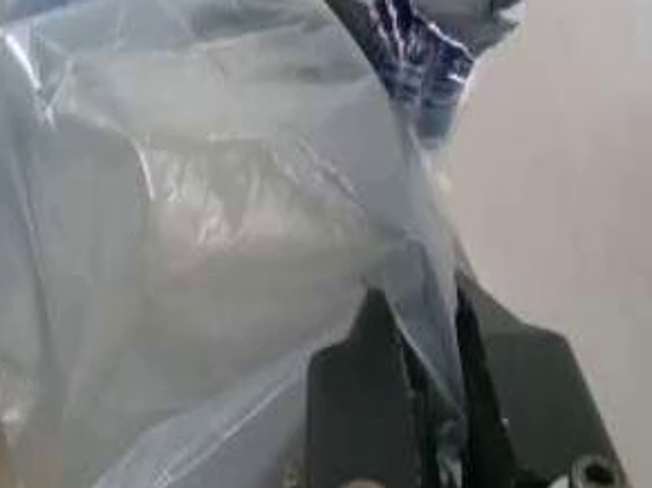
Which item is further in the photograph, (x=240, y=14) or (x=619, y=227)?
(x=619, y=227)

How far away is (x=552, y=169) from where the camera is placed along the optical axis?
48.0 centimetres

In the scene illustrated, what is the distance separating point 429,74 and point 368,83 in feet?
0.039

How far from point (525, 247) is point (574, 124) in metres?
0.080

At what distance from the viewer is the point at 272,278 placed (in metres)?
0.140

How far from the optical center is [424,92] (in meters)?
0.144

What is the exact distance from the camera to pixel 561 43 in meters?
0.452

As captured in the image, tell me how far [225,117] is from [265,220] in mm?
20

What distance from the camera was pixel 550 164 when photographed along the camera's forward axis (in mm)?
480

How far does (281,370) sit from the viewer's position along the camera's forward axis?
0.139m

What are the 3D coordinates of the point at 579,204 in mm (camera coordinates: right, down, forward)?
(165, -19, 473)

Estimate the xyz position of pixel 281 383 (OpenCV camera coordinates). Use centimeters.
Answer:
(-0.9, 2.0, 13.7)

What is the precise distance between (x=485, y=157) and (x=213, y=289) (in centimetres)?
39.8

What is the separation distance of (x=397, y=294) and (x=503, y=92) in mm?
384

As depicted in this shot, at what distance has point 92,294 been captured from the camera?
0.153m

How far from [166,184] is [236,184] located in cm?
1.5

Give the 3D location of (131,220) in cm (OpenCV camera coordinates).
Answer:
(-4.0, -0.3, 15.0)

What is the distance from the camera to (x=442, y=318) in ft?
0.419

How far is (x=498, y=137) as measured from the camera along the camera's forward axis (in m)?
0.504
